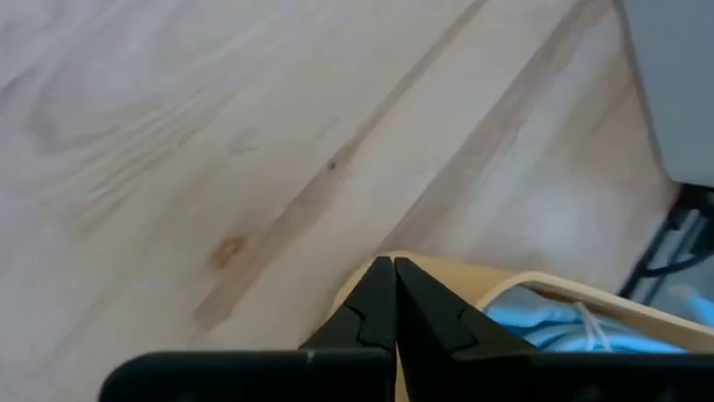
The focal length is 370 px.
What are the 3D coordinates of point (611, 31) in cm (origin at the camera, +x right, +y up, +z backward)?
(16.0, 10.6, -23.3)

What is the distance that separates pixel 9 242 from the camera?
4.62 inches

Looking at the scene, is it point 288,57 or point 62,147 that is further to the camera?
point 288,57

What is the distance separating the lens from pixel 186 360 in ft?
0.115

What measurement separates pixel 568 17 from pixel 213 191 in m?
0.216

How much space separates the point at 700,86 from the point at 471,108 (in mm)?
156

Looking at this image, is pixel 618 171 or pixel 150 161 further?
pixel 618 171

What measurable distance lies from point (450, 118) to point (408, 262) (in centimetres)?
10.9

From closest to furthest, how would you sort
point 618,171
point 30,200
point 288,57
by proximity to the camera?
point 30,200
point 288,57
point 618,171

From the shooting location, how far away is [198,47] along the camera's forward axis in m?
0.135

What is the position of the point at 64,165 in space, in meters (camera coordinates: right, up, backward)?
(-0.096, 0.012, -0.121)

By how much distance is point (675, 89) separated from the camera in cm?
23.7

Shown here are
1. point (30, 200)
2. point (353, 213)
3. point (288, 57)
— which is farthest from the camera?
point (353, 213)

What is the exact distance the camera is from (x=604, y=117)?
240 mm

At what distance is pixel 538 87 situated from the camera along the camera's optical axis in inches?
8.30

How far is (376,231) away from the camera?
176mm

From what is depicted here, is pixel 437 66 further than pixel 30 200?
Yes

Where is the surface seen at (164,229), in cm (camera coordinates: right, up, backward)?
(-7.1, -1.0, -13.7)

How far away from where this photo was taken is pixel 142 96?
0.129 m

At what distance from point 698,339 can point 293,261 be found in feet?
0.618

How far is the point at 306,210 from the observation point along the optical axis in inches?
6.28

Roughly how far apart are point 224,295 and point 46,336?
0.058 meters

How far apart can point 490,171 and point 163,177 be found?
0.520 feet
